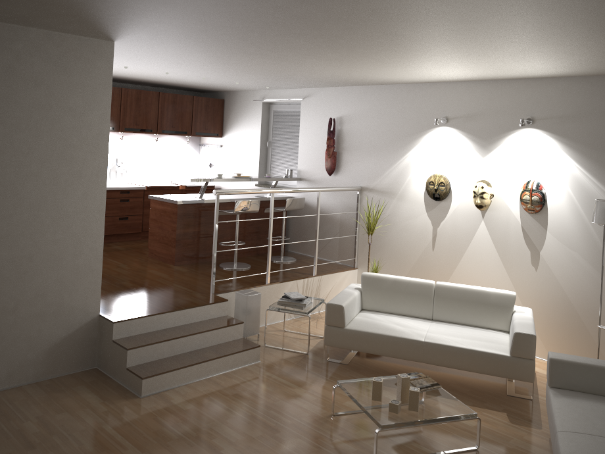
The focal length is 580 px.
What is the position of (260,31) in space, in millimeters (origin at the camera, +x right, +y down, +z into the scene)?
(-304, -1396, 3974)

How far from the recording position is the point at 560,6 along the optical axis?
292 centimetres

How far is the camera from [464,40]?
3.96 meters

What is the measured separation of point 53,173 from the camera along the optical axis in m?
4.59

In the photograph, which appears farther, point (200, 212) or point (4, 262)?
point (200, 212)

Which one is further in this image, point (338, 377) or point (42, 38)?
point (338, 377)

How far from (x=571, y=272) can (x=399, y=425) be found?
2775 mm

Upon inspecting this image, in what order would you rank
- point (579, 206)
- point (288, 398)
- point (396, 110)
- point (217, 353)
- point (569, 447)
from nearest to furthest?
point (569, 447)
point (288, 398)
point (217, 353)
point (579, 206)
point (396, 110)

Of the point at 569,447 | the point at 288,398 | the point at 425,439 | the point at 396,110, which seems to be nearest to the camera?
the point at 569,447

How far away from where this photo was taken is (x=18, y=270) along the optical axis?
453 centimetres

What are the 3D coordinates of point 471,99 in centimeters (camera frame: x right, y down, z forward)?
(187, -141, 625)

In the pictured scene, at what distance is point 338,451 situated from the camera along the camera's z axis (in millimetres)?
4062

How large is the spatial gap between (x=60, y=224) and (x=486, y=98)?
443 centimetres

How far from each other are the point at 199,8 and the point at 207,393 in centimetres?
299

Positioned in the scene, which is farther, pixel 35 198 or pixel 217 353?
pixel 217 353

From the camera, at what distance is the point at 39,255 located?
4629 mm

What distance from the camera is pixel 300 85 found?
770 centimetres

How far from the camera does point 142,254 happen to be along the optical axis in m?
7.61

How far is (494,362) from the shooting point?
4.96 meters

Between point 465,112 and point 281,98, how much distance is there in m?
3.02

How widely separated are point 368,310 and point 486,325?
1.11 meters

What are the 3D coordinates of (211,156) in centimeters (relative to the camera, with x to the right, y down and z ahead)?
(-153, -118, 956)

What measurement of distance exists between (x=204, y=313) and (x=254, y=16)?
3.05 meters
